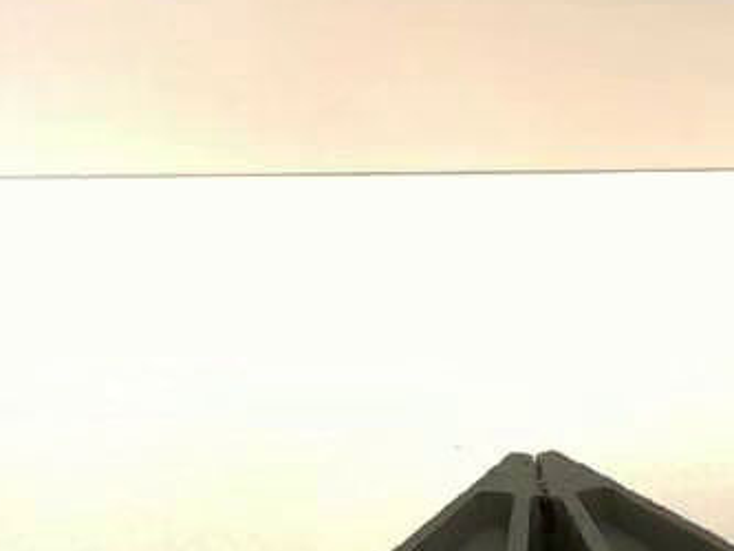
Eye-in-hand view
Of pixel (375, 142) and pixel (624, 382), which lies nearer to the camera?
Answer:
pixel (624, 382)
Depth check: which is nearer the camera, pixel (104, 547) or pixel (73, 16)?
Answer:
pixel (104, 547)
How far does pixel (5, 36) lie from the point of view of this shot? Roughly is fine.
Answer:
~25 inches
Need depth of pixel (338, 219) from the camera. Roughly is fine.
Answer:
~26 inches
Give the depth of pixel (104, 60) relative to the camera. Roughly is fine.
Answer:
~25 inches
